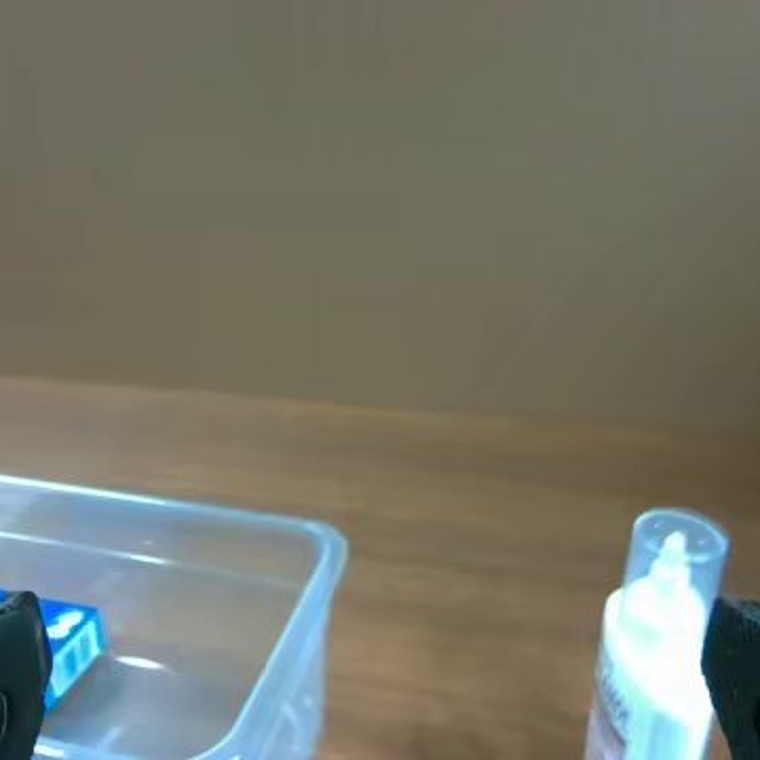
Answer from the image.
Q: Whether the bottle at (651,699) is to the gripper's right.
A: yes
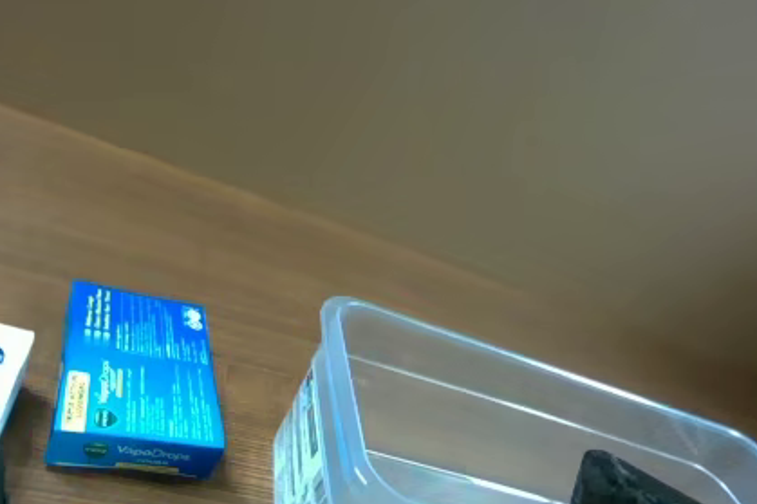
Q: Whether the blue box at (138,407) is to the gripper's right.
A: no
